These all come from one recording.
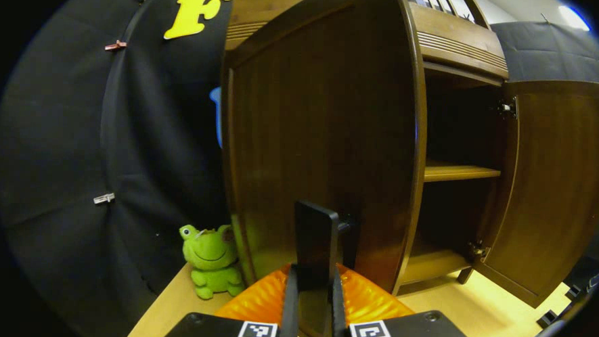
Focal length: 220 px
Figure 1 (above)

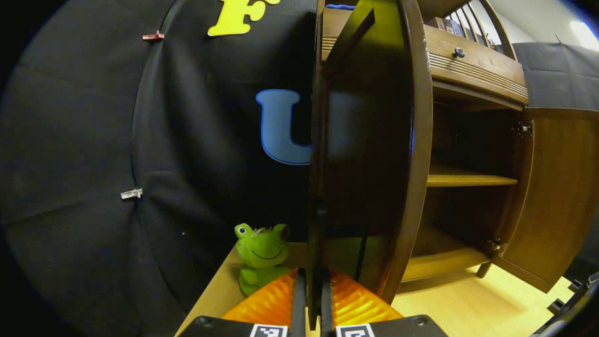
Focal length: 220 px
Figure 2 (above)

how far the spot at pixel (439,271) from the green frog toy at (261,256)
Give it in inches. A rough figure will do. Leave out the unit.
18
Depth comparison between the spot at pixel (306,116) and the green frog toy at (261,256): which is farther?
spot at pixel (306,116)
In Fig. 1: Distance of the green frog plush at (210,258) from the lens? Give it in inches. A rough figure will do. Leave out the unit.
18
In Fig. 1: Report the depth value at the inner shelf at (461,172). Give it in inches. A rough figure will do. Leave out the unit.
13
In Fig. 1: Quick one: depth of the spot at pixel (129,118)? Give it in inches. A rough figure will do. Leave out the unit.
25
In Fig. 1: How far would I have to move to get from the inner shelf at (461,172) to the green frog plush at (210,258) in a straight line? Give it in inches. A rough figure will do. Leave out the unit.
23
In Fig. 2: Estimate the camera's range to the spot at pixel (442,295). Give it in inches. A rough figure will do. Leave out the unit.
16
